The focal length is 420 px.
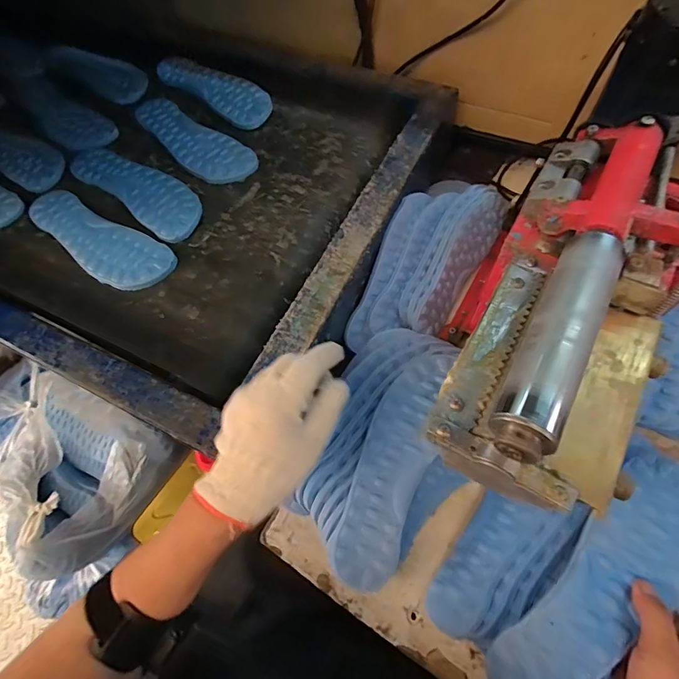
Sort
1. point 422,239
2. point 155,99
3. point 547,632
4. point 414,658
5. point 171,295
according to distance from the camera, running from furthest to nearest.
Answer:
1. point 155,99
2. point 422,239
3. point 171,295
4. point 414,658
5. point 547,632

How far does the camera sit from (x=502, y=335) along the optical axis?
32.2 cm

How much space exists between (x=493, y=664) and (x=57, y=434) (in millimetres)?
809

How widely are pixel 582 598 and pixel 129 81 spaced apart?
90.3 cm

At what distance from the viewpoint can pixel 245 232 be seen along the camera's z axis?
1.723 feet

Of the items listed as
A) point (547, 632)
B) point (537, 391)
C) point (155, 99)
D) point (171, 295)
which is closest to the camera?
point (537, 391)

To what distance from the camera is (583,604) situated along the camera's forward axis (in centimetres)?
32.9

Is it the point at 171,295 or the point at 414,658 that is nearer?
the point at 414,658

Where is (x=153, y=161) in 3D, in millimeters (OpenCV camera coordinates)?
(-265, -254, 599)

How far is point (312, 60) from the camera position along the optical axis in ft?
2.093

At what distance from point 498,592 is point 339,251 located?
37.6 cm

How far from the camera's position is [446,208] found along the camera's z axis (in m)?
0.558

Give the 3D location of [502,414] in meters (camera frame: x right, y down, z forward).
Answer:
(0.094, 0.044, 0.244)

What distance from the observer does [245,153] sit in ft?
1.902

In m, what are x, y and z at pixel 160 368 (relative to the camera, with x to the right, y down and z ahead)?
(-0.192, 0.031, 0.451)

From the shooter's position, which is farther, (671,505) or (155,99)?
(155,99)

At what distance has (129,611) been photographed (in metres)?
0.288

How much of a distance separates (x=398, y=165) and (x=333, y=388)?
1.133 feet

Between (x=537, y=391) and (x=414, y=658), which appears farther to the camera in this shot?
(x=414, y=658)

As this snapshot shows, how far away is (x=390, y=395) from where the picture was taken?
43.8 centimetres

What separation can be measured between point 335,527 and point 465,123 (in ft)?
2.027

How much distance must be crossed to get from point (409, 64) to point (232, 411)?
1.902ft

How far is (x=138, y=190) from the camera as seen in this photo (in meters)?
0.560
